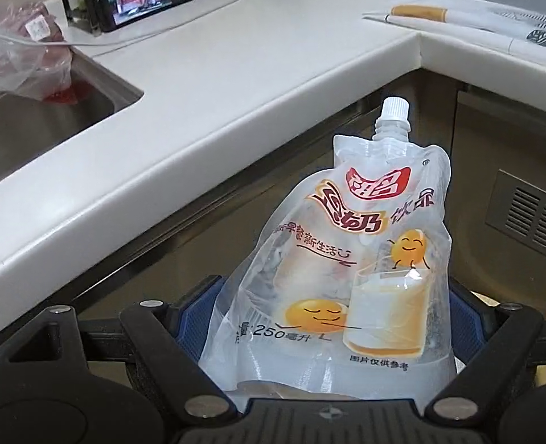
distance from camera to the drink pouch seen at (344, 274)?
about 142 mm

